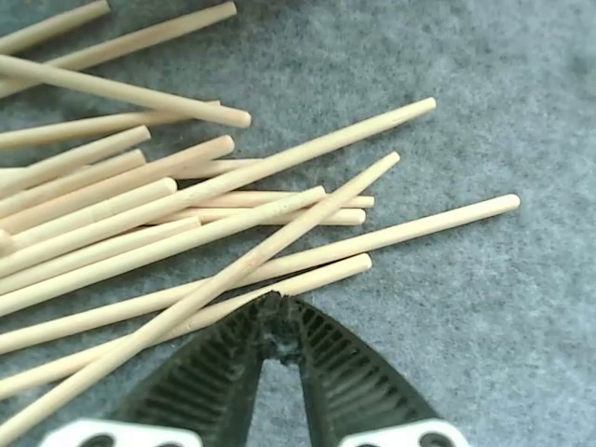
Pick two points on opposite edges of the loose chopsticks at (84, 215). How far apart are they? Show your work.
Real span ≈ 4.9 cm
Opposite edges: (15, 241), (175, 183)
Span in pixels = √((175 - 15)² + (241 - 183)²) = 170 px
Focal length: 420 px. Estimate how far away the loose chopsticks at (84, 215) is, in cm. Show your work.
Distance from the camera = focal length · real span / span in pixels = 420 · 4.9 / 170 = 12.1 cm
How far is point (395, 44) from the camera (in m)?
0.158
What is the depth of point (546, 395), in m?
0.142
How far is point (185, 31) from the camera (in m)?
0.147
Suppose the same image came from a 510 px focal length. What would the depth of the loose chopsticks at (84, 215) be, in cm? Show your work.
Distance from the camera = focal length · real span / span in pixels = 510 · 4.9 / 170 = 14.7 cm
